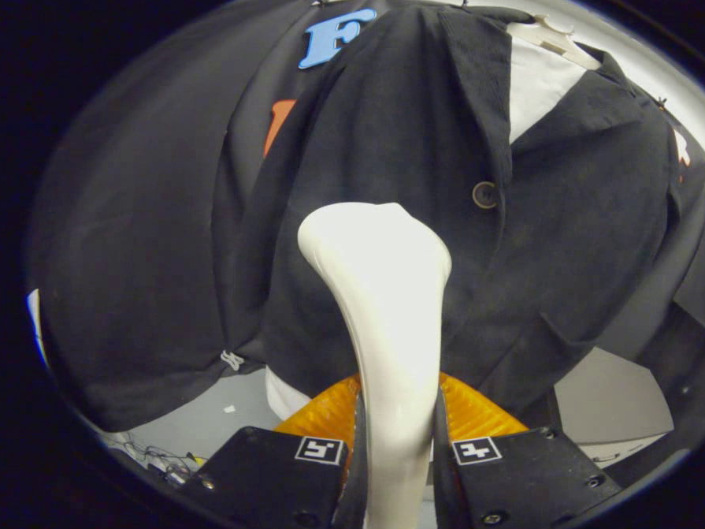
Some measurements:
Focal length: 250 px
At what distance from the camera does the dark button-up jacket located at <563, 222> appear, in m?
0.131 meters.
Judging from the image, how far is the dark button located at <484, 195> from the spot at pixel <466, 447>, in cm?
15.6 centimeters.
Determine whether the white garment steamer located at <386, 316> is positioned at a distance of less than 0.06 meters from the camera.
No.
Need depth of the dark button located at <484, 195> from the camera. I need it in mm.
140 millimeters.
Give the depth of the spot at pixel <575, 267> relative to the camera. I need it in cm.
13.4 centimeters.
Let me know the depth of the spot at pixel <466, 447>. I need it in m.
0.055 meters.
